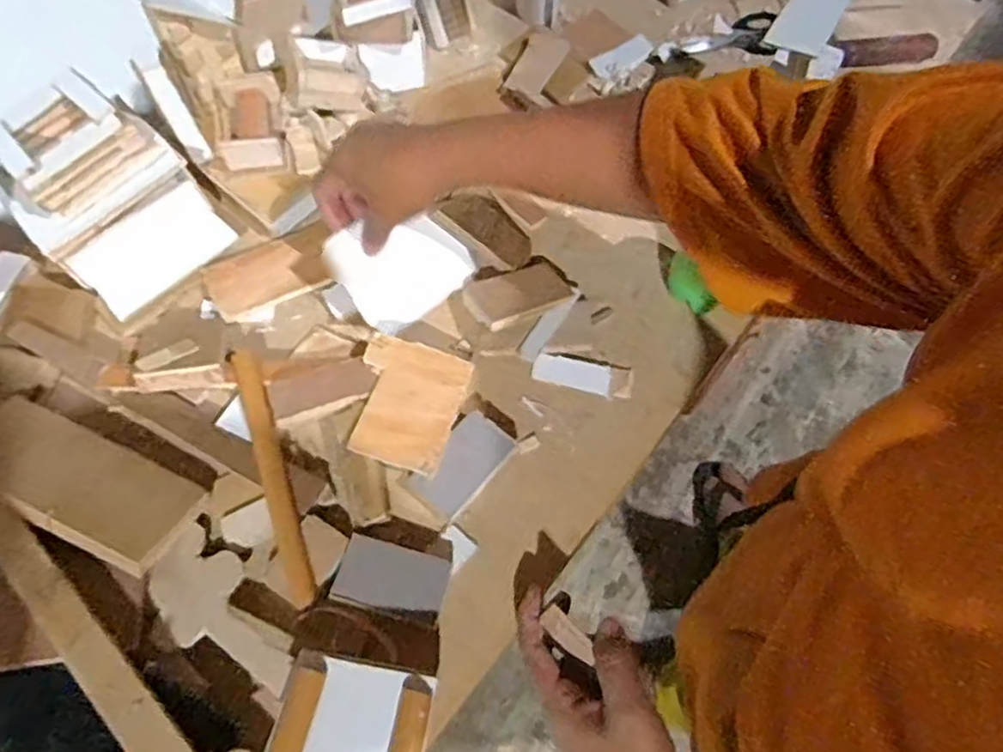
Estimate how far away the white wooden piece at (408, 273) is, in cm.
55.0
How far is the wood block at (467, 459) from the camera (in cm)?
51.1
